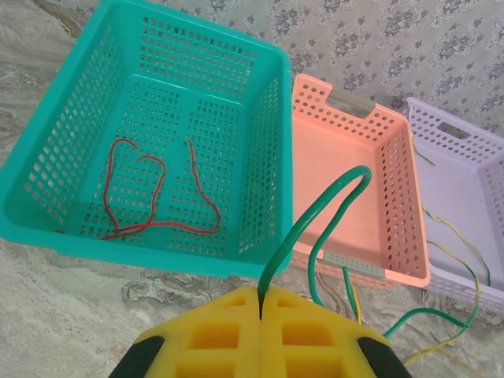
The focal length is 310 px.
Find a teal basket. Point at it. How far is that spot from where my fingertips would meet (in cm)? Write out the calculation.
Where the fingertips would meet: pixel (260, 305), depth ~ 9.3 cm
Teal basket: pixel (156, 76), depth ~ 48.5 cm
Ahead = object depth - fingertip depth = 48.5 - 9.3 = 39.2 cm
Right of the fingertips ~ -15.8 cm
Down from the fingertips ~ -21.3 cm
Straight-line distance = sqrt(ahead**2 + right**2 + down**2) = sqrt(39.2**2 + (-15.8)**2 + (-21.3)**2) = 47.3 cm
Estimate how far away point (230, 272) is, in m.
0.274
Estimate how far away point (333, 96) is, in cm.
50.2
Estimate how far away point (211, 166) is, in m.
0.445
